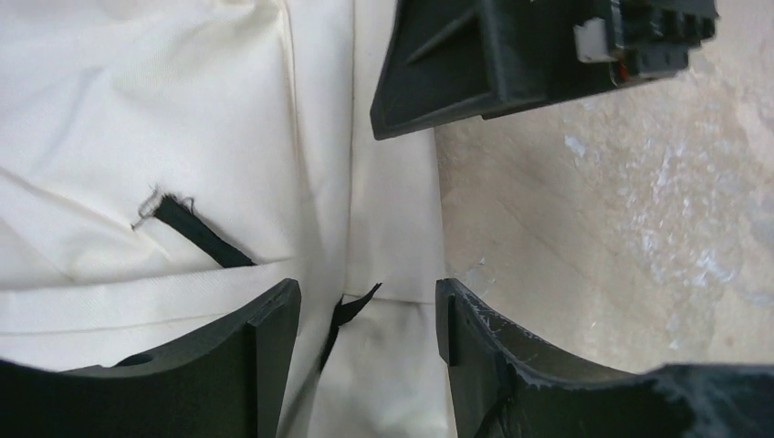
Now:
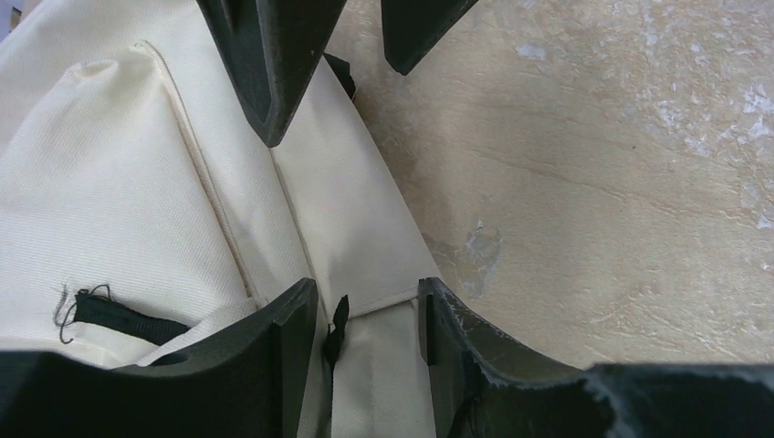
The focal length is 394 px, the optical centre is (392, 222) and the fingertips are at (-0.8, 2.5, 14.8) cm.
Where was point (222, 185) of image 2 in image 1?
[306, 152]
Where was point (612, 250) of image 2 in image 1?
[570, 322]
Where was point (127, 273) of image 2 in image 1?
[213, 196]
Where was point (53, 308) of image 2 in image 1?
[141, 201]
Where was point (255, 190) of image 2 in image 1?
[331, 166]
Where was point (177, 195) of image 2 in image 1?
[273, 148]
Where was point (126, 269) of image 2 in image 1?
[213, 193]
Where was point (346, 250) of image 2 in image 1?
[381, 244]
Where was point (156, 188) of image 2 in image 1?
[258, 134]
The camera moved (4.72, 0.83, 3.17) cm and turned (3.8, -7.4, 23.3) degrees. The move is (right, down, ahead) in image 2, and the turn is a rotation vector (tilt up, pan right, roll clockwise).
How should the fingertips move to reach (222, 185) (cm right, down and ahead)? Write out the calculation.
Match in image 1: (306, 152)
Lens distortion: small
With the camera's turn undone = (306, 152) rotated by (-3.8, 7.4, -23.3) degrees = (342, 208)
Shift in x = 342 - 222 = 120 px
Pixels from centre = 342 - 392 = -50 px
Depth = (focal length × move right - pixels from centre × move ahead) / shift = (394 × 4.72 - (-50) × 3.17) / 120 = (1859.68 - (-158.5)) / 120 = 2018.18 / 120 = 16.8 cm
Right of the camera = (x - centre x) × depth / focal length = (222 - 392) × 16.8 / 394 = -7.2 cm
Down from the camera = (y - centre y) × depth / focal length = (185 - 222) × 16.8 / 394 = -1.6 cm
Offset = (right, down, depth) - fingertips = (-7.2, -1.6, 16.8) - (-0.8, 2.5, 14.8) = (-6.4, -4.1, 2.0) cm
Would closing now pinch that exact spot? no
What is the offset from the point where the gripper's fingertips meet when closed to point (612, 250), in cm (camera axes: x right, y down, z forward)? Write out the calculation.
Match in image 1: (570, 322)
Lens distortion: small
With the camera's turn undone = (570, 322) rotated by (-3.8, 7.4, -23.3) degrees = (671, 261)
Shift in x = 671 - 612 = 59 px
Pixels from centre = 671 - 392 = 279 px
Depth = (focal length × move right - pixels from centre × move ahead) / shift = (394 × 4.72 - 279 × 3.17) / 59 = (1859.68 - 884.43) / 59 = 975.25 / 59 = 16.5 cm
Right of the camera = (x - centre x) × depth / focal length = (612 - 392) × 16.5 / 394 = 9.2 cm
Down from the camera = (y - centre y) × depth / focal length = (250 - 222) × 16.5 / 394 = 1.2 cm
Offset = (right, down, depth) - fingertips = (9.2, 1.2, 16.5) - (-0.8, 2.5, 14.8) = (10.0, -1.3, 1.7) cm
Would closing now pinch that exact spot? no
